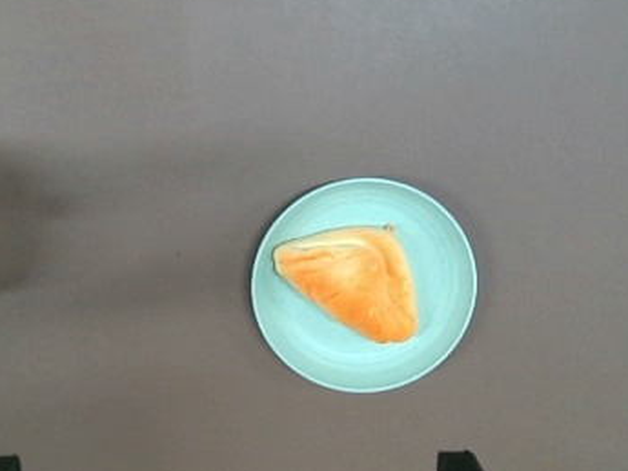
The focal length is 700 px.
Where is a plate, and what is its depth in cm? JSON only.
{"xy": [315, 346], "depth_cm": 64.4}
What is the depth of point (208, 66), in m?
0.605
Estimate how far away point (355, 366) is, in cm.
64.6
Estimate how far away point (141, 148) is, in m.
0.620
